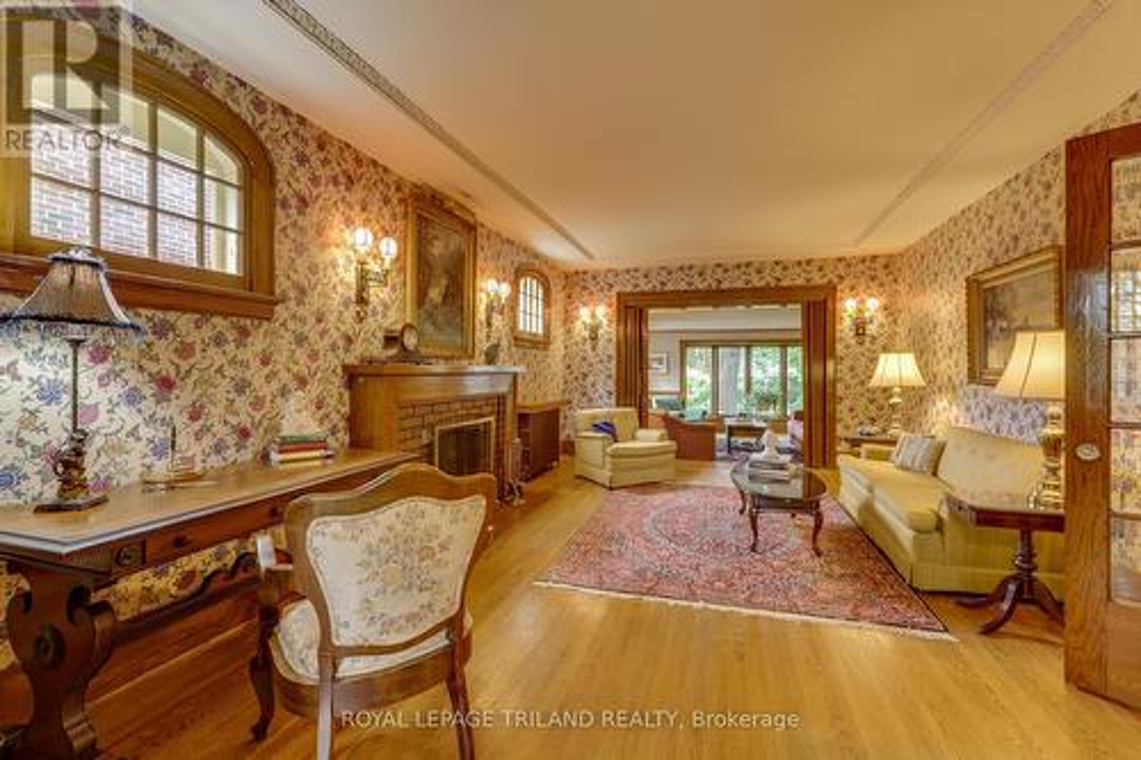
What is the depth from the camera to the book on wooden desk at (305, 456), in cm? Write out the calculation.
Opposite edges: (269, 458), (333, 455)
True size parallel to the image plane ≈ 32.9 cm
Size in the image = sqrt((333 - 269)^2 + (458 - 455)^2) = 64 px
Focal length ≈ 530 px
Distance = focal length * true size / size in the image = 530 * 32.9 / 64 = 272.5 cm
